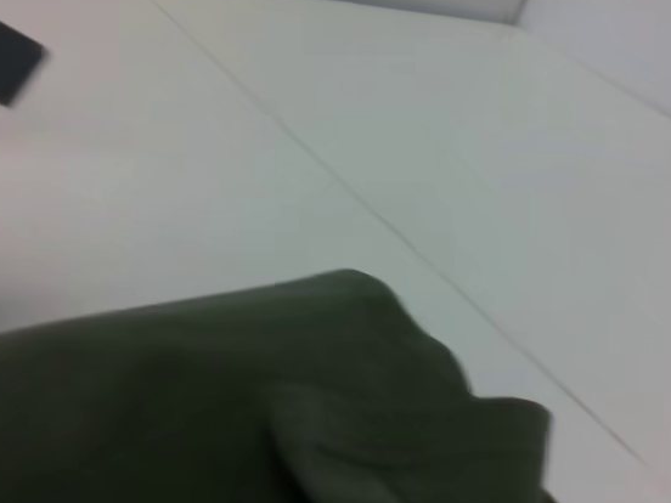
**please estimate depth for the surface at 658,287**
About 19.7 in

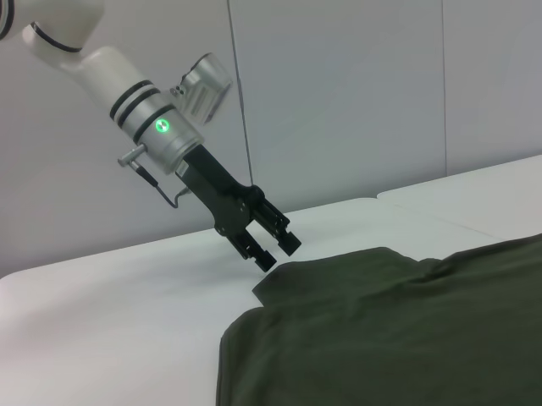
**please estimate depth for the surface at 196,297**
About 22.9 in

